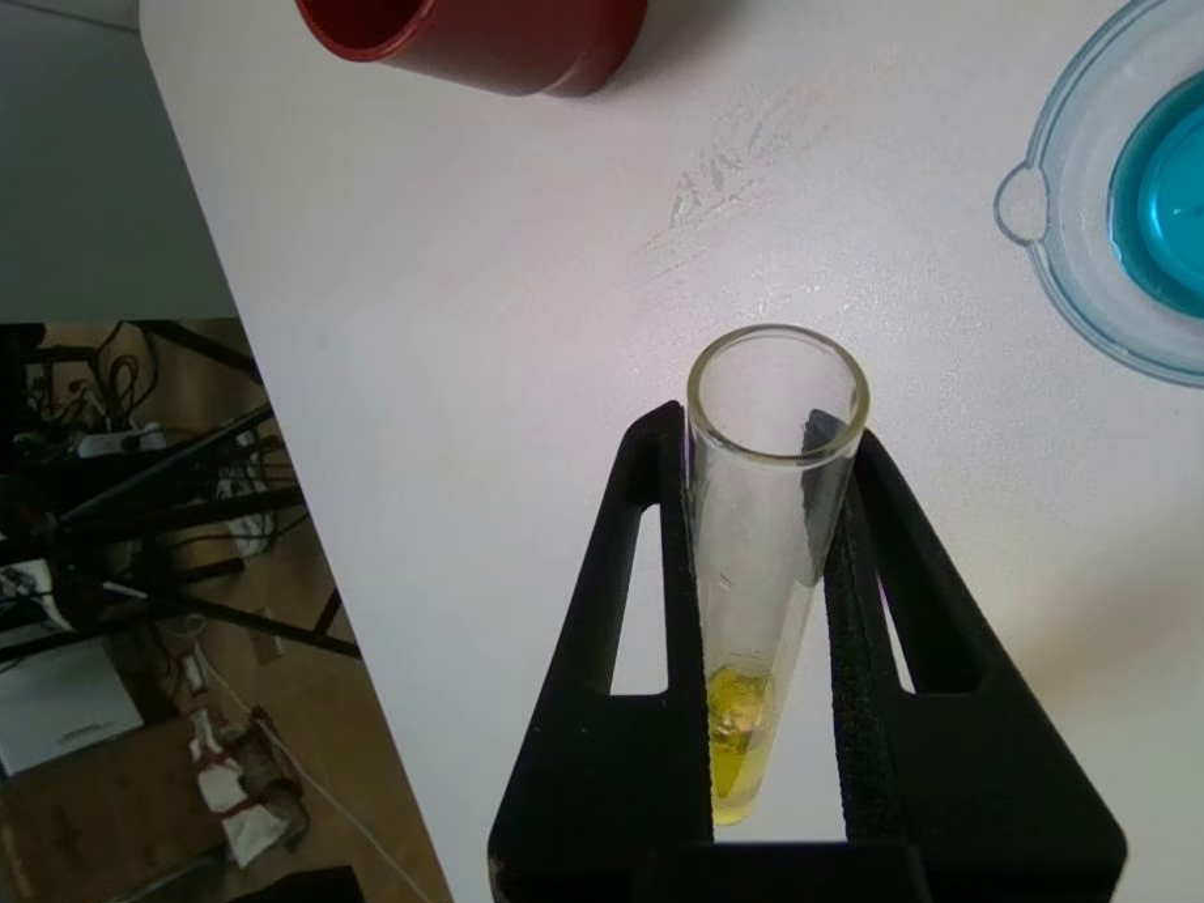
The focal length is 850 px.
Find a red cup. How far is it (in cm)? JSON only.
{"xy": [511, 47], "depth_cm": 25.9}
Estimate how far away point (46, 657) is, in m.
2.23
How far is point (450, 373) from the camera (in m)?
0.38
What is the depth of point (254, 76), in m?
0.43
